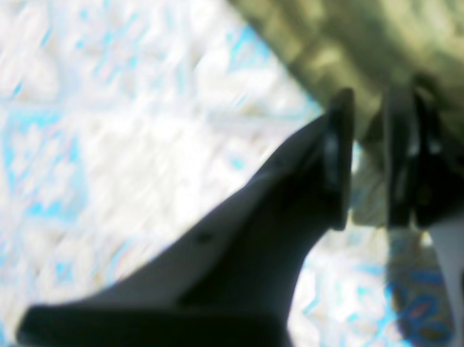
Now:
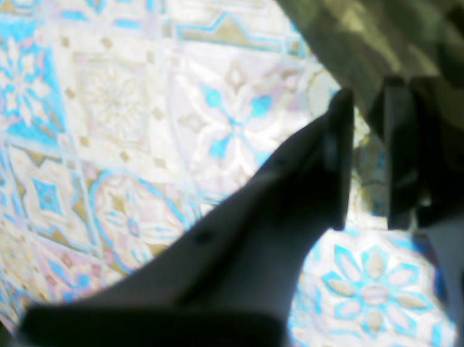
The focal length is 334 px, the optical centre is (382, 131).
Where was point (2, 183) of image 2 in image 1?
[14, 264]
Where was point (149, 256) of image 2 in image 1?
hidden
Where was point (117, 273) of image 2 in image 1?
out of view
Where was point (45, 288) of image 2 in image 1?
out of view
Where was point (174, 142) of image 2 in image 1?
[199, 206]
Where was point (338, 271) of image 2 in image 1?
[356, 309]
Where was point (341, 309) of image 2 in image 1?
out of view
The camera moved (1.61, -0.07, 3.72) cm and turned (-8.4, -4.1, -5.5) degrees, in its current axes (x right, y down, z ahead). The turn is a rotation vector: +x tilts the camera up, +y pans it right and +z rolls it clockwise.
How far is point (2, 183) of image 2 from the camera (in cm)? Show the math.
In image 1: (14, 264)
Lens distortion: too large to triangulate
Estimated depth ≈ 27.1 cm
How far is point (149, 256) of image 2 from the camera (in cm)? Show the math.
In image 1: hidden, so can't triangulate
Estimated depth ≈ 24.3 cm
